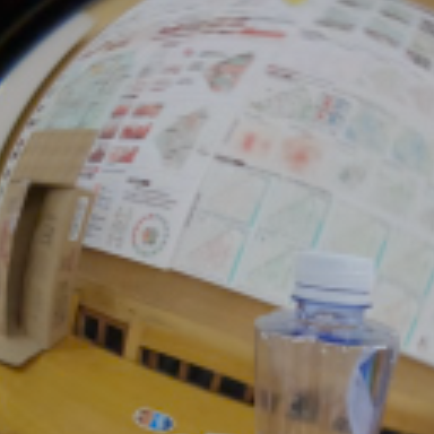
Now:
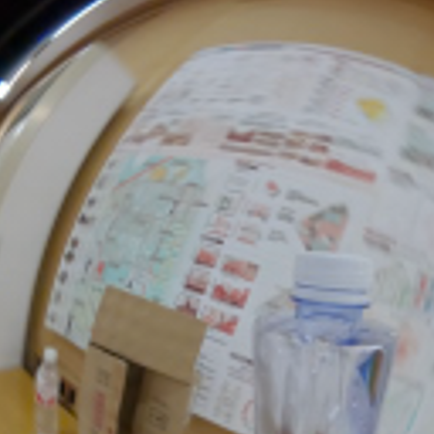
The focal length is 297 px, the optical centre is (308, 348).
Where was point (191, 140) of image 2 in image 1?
[129, 42]
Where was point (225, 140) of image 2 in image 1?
[157, 34]
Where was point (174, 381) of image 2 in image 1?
[63, 188]
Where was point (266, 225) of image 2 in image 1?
[176, 76]
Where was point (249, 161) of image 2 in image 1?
[173, 41]
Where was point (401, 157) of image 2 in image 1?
[315, 24]
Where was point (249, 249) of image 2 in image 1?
[158, 94]
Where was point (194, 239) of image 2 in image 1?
[115, 100]
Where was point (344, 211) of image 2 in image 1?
[249, 57]
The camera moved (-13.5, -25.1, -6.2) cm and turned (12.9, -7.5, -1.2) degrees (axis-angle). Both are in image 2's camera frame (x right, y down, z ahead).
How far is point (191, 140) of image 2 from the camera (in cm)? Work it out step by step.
In image 1: (129, 42)
Lens distortion: too large to triangulate
Depth ≈ 61.4 cm
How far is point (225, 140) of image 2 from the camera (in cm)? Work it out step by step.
In image 1: (157, 34)
Lens distortion: too large to triangulate
Depth ≈ 60.9 cm
